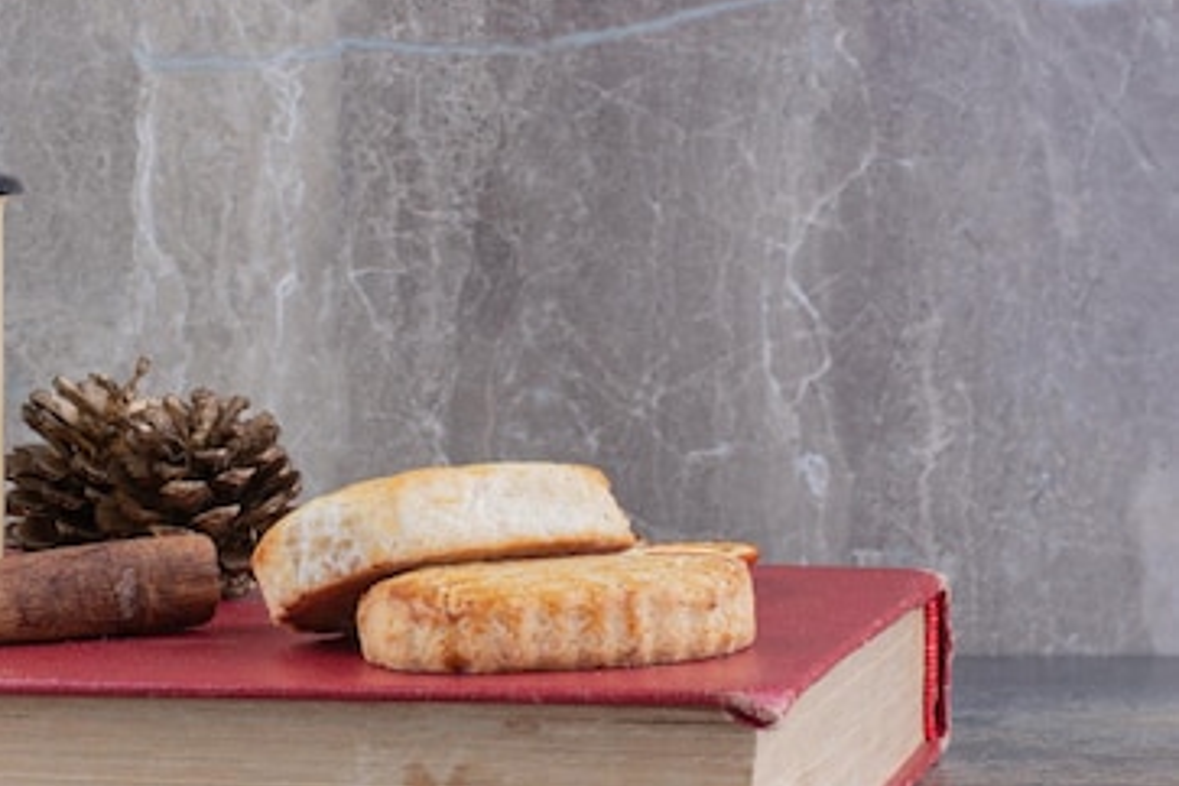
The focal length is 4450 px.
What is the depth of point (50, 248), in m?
1.134
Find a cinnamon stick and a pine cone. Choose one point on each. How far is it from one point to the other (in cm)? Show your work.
Cinnamon stick: at (8, 599), depth ≈ 80.3 cm
Pine cone: at (147, 469), depth ≈ 89.5 cm
Gap across the image ≈ 3.2 cm
Depth gap = 89.5 - 80.3 = 9.2 cm
Total distance = √(gap across the image² + depth gap²) = √(3.2² + 9.2²) = 9.7 cm
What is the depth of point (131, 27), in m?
1.133
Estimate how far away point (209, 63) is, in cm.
112.9
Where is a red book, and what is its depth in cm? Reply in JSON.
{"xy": [118, 761], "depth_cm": 76.3}
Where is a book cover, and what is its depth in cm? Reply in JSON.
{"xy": [144, 670], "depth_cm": 77.0}
